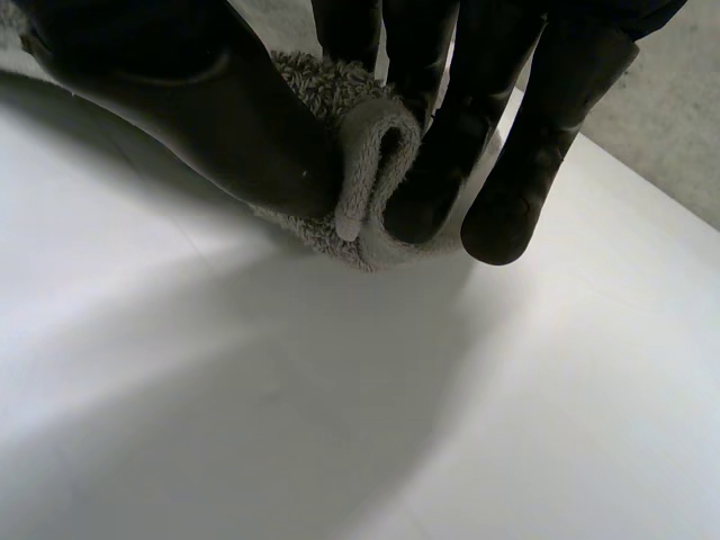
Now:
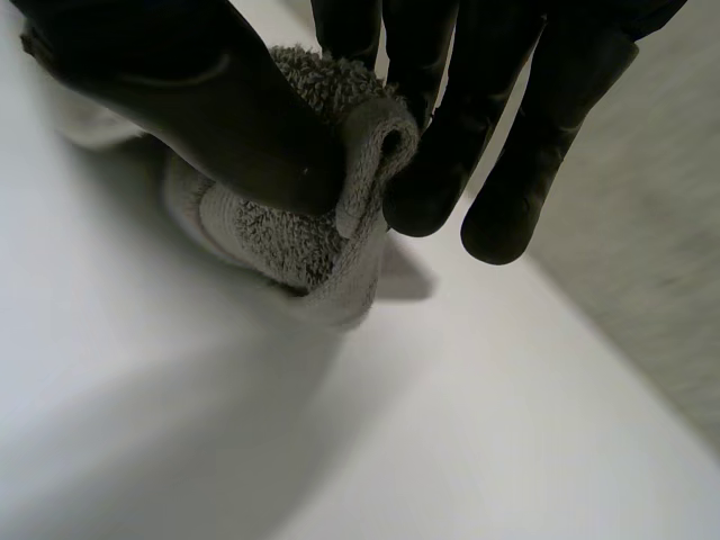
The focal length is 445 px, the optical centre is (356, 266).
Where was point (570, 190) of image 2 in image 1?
[673, 70]
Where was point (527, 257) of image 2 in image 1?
[621, 163]
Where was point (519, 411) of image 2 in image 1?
[663, 306]
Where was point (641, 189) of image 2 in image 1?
out of view
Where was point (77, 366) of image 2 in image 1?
[47, 208]
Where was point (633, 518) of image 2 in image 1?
out of view
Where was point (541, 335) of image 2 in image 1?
[663, 235]
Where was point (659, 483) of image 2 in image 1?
out of view
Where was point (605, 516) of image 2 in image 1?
out of view
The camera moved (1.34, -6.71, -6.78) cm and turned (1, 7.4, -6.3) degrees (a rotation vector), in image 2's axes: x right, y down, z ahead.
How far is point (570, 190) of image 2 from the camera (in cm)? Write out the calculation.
Same point in image 1: (673, 70)
Lens distortion: small
Without the rotation = (673, 70) rotated by (-1, -7.4, 6.3) degrees = (609, 124)
Shift in y = 124 - 190 = -66 px
Pixels from centre = 124 - 266 = -142 px
Depth = (focal length * move down - pixels from centre * move ahead) / shift = (445 * (-6.71) - (-142) * (-6.78)) / (-66) = (-2985.95 - 962.76) / (-66) = -3948.71 / (-66) = 59.8 cm
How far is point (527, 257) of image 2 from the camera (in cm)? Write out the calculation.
Same point in image 1: (621, 163)
Lens distortion: small
Without the rotation = (621, 163) rotated by (-1, -7.4, 6.3) degrees = (556, 202)
Shift in y = 202 - 257 = -55 px
Pixels from centre = 202 - 266 = -64 px
Depth = (focal length * move down - pixels from centre * move ahead) / shift = (445 * (-6.71) - (-64) * (-6.78)) / (-55) = (-2985.95 - 433.92) / (-55) = -3419.87 / (-55) = 62.2 cm
